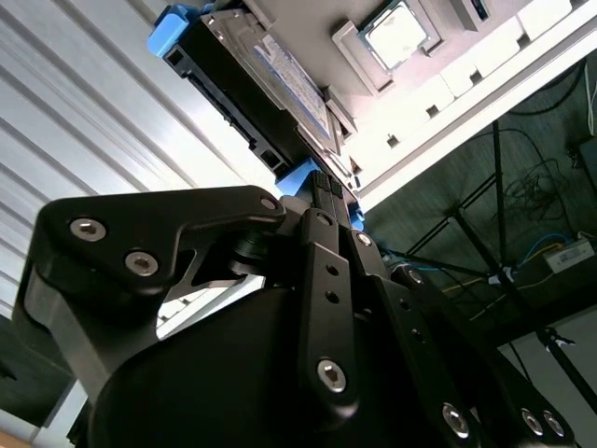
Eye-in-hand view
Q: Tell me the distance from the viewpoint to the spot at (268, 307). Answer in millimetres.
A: 84 mm.
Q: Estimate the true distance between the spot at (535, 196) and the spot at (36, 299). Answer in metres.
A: 1.496 m.
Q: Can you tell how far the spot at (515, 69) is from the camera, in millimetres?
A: 288 mm.
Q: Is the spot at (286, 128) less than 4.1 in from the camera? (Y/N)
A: N.
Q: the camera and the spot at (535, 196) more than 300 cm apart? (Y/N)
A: N.
